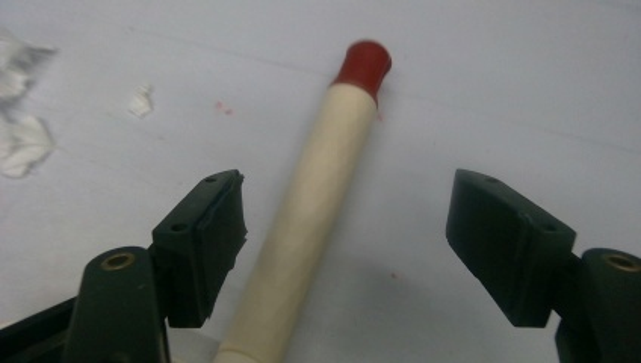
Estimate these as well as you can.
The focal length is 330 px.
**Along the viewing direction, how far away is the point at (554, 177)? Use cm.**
14.9

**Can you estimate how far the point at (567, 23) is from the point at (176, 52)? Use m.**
0.218

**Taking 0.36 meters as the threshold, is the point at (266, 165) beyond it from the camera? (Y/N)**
N.

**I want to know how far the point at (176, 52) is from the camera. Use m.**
0.165

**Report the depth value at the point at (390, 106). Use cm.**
15.9

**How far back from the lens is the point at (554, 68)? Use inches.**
6.9

